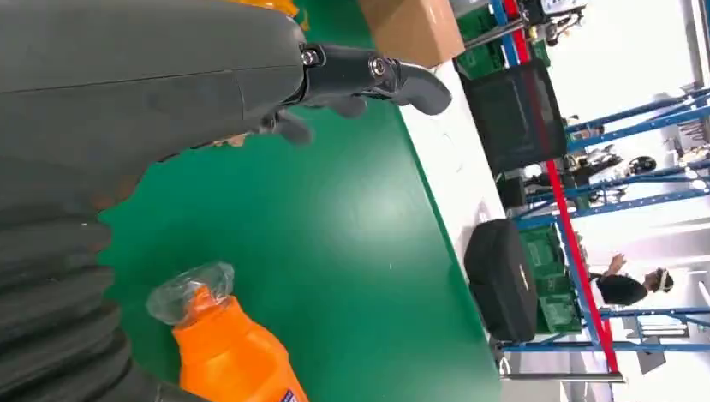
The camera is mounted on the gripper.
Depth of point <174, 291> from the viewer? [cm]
25.8 centimetres.
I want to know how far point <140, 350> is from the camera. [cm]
Somewhere near 24.7 centimetres.
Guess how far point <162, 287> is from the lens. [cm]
Approximately 26.3 centimetres.
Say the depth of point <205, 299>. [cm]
Roughly 26.1 centimetres from the viewpoint.
